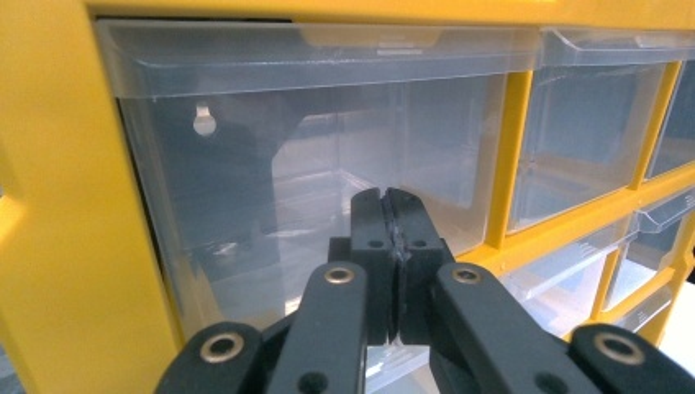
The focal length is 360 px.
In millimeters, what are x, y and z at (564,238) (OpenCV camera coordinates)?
(105, 20, 171)

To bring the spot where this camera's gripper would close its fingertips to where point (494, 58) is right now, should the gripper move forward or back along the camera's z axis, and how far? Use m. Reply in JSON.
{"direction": "back", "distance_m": 0.023}

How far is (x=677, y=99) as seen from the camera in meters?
0.20

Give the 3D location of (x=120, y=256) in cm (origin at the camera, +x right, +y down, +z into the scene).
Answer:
(-4.1, 1.1, 6.4)

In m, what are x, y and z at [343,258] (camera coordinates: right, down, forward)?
(-0.001, 0.015, 0.089)

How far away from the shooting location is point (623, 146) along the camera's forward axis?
198 mm

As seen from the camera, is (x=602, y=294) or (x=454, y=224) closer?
(x=454, y=224)

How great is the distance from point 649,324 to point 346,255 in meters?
0.37

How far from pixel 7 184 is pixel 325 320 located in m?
0.05

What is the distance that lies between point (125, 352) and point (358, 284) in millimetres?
48

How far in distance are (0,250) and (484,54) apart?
10.2 centimetres

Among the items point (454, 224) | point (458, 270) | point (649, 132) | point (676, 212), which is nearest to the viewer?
point (458, 270)

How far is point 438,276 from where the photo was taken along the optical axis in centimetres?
7.4

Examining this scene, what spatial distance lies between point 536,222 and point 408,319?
115 mm

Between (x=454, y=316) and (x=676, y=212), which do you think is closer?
(x=454, y=316)

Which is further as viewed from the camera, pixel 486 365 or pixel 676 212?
pixel 676 212

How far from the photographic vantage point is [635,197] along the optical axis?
8.01 inches

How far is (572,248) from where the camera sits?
0.601 ft

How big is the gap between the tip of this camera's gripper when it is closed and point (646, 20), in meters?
0.13

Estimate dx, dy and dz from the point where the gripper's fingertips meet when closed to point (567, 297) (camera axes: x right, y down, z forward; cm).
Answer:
(12.6, 5.4, 10.4)

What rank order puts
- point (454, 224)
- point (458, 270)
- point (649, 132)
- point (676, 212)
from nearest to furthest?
1. point (458, 270)
2. point (454, 224)
3. point (649, 132)
4. point (676, 212)

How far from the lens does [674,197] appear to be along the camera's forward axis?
23.3 centimetres

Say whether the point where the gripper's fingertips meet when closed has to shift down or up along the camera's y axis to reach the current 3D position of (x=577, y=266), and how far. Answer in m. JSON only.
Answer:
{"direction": "down", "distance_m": 0.027}

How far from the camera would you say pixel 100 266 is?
0.06m

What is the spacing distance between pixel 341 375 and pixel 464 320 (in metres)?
0.02

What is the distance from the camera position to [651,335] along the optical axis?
32.7cm

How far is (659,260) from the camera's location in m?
0.28
